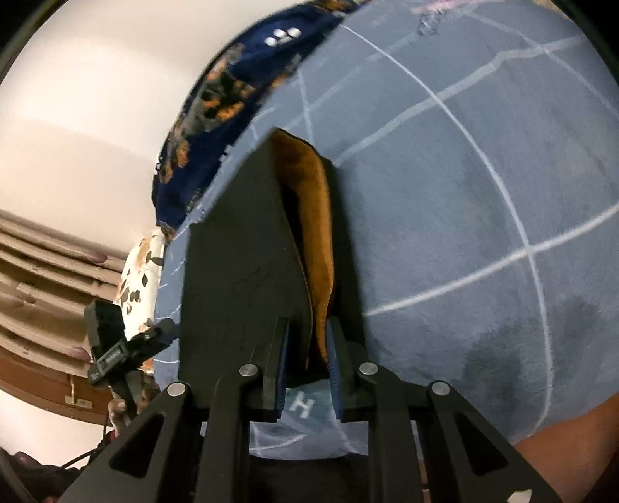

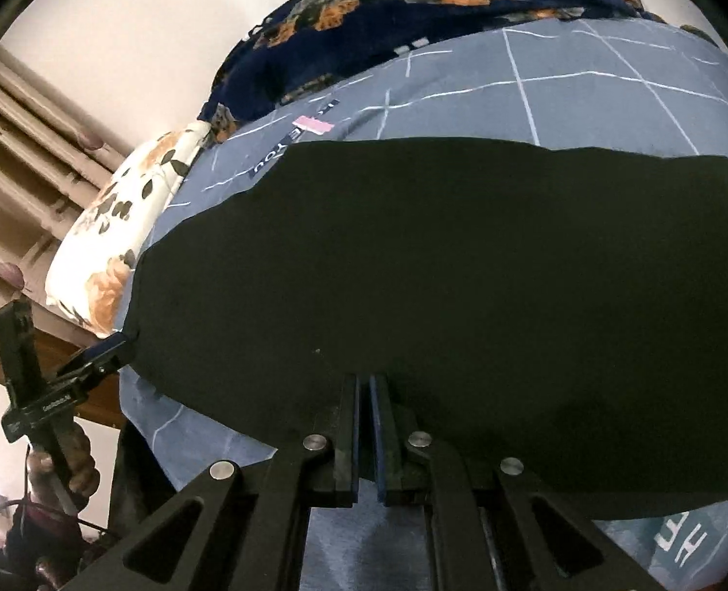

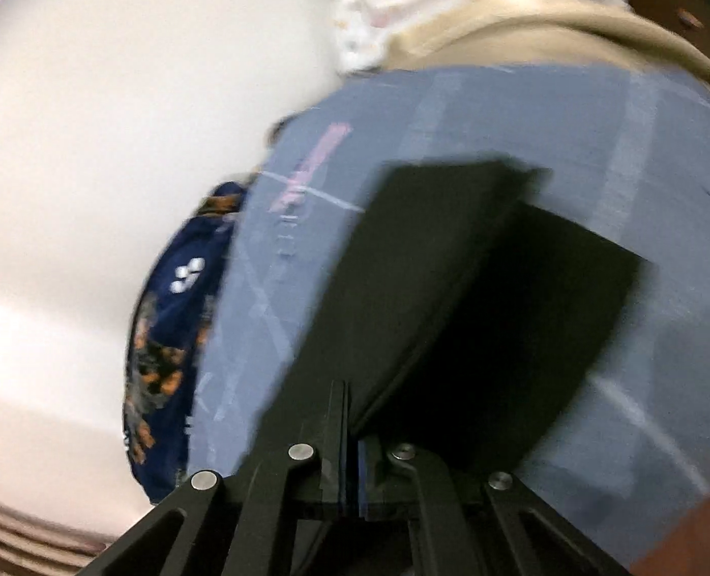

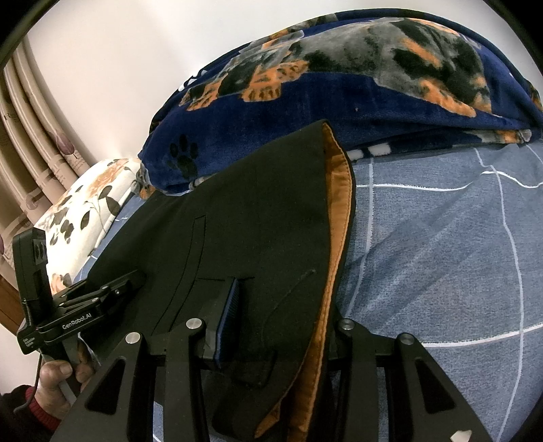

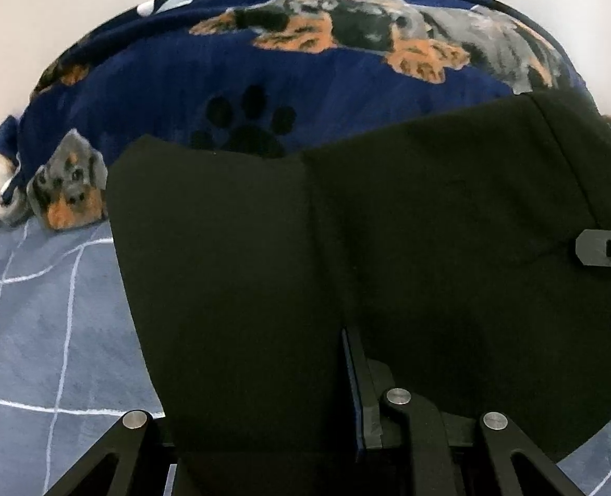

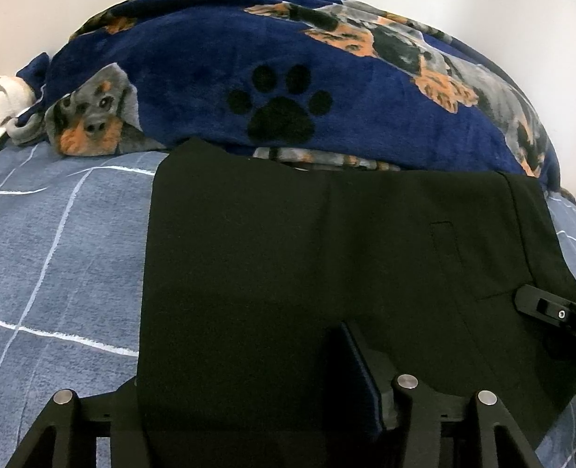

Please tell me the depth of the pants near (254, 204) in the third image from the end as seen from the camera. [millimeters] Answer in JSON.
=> {"estimate_mm": 124}
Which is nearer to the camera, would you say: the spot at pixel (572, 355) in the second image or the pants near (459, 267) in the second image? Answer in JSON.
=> {"estimate": "spot at pixel (572, 355) in the second image"}
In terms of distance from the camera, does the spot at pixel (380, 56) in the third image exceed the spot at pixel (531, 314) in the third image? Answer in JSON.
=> {"estimate": true}
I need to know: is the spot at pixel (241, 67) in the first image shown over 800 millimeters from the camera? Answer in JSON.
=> {"estimate": false}
